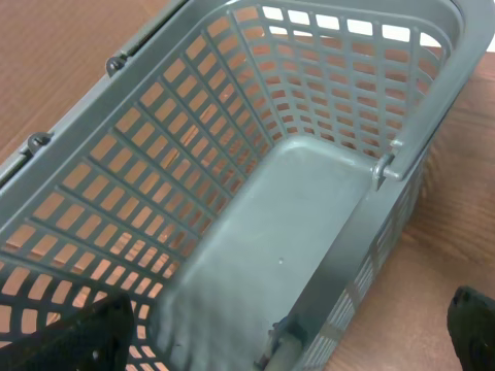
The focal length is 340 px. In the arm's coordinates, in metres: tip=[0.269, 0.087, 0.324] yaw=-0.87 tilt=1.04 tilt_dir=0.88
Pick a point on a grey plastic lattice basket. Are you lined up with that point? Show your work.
Grey plastic lattice basket: at (211, 196)
Where the gripper would land if lowered vertically: (327, 335)
Gap right in the picture ≈ -0.183 m
Gap up in the picture ≈ 0.205 m
Picture right, in the arm's axes = (cos(yaw), sin(yaw)) = (cos(-0.87), sin(-0.87)) = (0.645, -0.764)
Picture up, in the arm's axes = (-sin(yaw), cos(yaw)) = (0.764, 0.645)
Move = gap right * picture right + gap up * picture up = -0.183 * (0.645, -0.764) + 0.205 * (0.764, 0.645) = (0.039, 0.272) m
New position = tip + move = (0.269, 0.087) + (0.039, 0.272) = (0.308, 0.359) m
Length of the move = sqrt(0.039^2 + 0.272^2) = 0.275 m
Lined up (within 0.02 m)? 0.275 >= 0.02, so no
